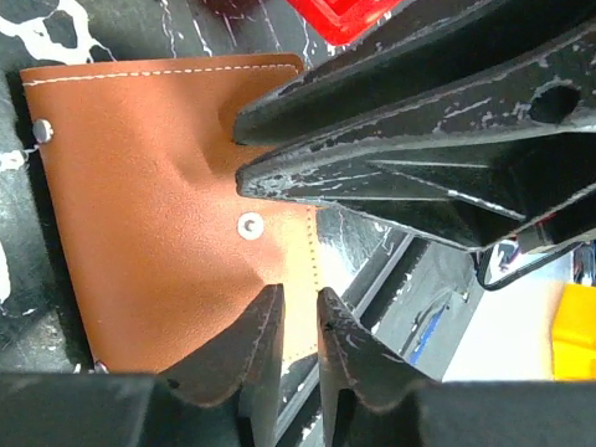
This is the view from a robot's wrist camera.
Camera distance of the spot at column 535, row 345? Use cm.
Its depth is about 66.2 centimetres.
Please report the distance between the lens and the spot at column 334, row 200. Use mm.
Maybe 144 millimetres.
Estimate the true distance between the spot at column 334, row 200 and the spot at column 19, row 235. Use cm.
My estimate is 9.1 centimetres.
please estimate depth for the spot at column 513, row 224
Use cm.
The spot at column 513, row 224 sits about 14.0 centimetres away.
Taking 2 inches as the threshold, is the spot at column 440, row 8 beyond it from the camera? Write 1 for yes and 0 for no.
1
